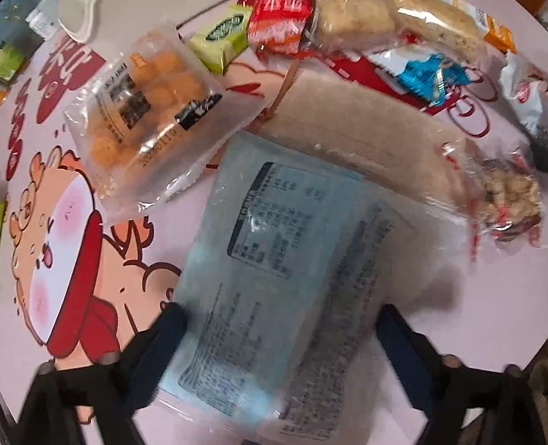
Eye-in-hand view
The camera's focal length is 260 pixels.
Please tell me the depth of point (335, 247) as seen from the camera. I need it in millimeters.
About 96 millimeters from the camera.
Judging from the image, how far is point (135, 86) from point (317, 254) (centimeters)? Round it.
Estimated: 12 centimeters.
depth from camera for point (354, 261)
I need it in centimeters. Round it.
10 centimeters.
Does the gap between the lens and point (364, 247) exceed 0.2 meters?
nope
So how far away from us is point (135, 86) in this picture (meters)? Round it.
Around 0.11 meters.
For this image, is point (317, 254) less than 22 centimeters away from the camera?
yep
